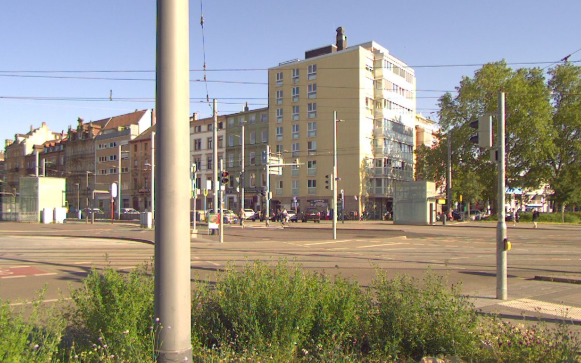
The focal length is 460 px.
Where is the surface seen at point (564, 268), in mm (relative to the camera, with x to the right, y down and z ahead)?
(6638, 2069, 12100)

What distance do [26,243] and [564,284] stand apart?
1741cm

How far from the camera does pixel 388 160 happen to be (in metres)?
70.1

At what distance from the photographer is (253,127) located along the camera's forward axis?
75.2 m

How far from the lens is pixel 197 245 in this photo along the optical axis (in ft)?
56.6

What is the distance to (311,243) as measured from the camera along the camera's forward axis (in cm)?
1912

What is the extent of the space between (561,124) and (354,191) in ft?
93.9

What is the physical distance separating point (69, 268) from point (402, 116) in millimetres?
68854

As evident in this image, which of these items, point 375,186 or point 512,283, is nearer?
point 512,283

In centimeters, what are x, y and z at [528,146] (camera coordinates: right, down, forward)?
(2859, -398, 6016)

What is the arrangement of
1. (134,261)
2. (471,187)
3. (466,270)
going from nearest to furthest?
1. (134,261)
2. (466,270)
3. (471,187)

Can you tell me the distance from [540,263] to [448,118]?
58457 millimetres

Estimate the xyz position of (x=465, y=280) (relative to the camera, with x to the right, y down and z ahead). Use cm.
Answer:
(371, 205, 1035)

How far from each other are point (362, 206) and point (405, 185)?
57.6 feet

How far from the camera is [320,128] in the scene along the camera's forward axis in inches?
2677

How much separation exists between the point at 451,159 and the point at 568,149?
58.4 feet

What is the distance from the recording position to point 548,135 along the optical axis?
60.5 m

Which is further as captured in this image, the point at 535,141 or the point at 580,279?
the point at 535,141

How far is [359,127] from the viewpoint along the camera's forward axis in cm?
6530

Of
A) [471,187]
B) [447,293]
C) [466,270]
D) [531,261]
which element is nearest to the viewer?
[447,293]

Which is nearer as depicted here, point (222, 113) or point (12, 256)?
point (12, 256)

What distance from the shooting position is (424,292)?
8811 millimetres

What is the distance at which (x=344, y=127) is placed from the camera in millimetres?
65861
